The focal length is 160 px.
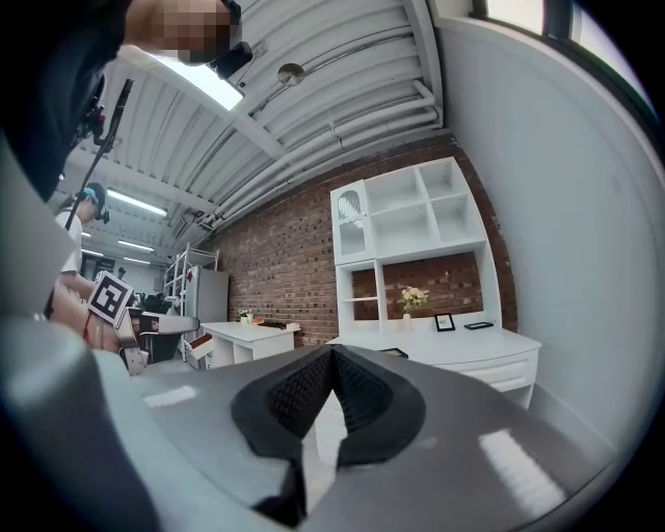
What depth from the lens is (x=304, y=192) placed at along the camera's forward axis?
1822 mm

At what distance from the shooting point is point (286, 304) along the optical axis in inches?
64.60

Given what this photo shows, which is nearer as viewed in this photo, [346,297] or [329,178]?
[346,297]

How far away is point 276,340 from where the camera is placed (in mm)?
1198

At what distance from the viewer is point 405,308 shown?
0.95 m

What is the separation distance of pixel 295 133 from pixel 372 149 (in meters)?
0.94

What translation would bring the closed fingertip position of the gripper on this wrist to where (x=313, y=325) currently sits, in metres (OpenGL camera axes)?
(-0.186, -0.515, -1.341)

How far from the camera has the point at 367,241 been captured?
1.01 meters

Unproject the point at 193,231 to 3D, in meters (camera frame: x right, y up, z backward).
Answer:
(-3.057, 0.774, -2.740)

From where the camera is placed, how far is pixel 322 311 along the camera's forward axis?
142.9 cm

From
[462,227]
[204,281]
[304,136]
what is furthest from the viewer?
[204,281]

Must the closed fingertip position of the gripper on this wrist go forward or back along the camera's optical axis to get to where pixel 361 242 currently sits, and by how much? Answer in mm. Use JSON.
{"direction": "forward", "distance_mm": 930}

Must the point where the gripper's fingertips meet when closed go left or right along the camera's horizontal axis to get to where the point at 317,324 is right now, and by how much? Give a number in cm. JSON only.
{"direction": "left", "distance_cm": 14.4}

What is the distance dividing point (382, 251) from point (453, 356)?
84.0 centimetres

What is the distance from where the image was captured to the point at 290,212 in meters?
1.87

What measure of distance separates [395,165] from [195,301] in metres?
2.88

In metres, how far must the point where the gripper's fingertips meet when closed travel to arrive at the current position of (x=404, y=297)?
0.99

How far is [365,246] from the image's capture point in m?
1.01

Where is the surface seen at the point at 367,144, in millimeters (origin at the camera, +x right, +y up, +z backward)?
(344, 1237, -1350)

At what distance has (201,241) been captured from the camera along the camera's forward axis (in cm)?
305.3

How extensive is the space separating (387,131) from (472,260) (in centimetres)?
133.8

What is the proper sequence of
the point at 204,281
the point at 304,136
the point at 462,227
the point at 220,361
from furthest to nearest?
1. the point at 204,281
2. the point at 304,136
3. the point at 220,361
4. the point at 462,227

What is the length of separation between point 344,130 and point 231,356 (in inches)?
100.31

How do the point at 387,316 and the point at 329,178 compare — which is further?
the point at 329,178

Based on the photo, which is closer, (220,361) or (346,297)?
(346,297)

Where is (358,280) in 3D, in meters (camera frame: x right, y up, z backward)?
(0.216, -0.115, -1.312)

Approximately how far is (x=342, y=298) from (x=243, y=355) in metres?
0.92
